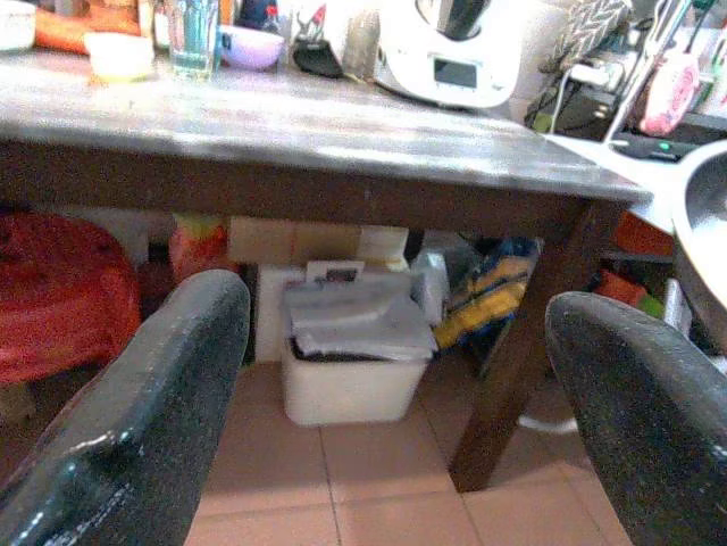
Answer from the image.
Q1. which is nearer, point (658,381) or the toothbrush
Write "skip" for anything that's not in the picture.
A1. skip

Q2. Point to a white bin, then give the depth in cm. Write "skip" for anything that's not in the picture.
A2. (347,353), 95 centimeters

